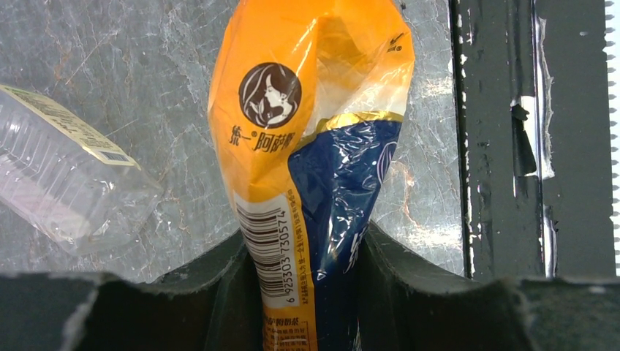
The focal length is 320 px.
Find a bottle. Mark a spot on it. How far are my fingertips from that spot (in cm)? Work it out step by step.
Where the fingertips would meet: at (310, 216), depth ≈ 14.9 cm
Bottle: at (76, 186), depth ≈ 25.1 cm
Ahead = object depth - fingertip depth = 25.1 - 14.9 = 10.2 cm
Right of the fingertips ≈ -19.0 cm
Down from the fingertips ≈ -1.0 cm
Distance = √(ahead² + right² + down²) = √(10.2² + (-19.0)² + (-1.0)²) = 21.6 cm
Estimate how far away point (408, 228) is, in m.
0.29
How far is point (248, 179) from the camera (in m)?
0.07
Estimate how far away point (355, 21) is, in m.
0.07
